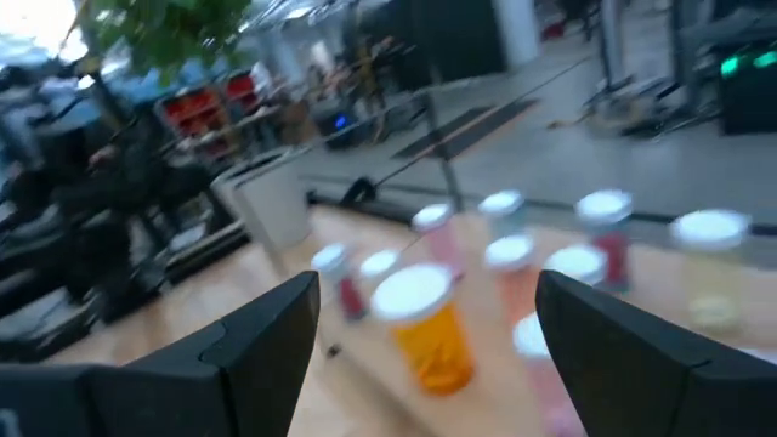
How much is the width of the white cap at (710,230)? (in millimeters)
About 19 millimeters
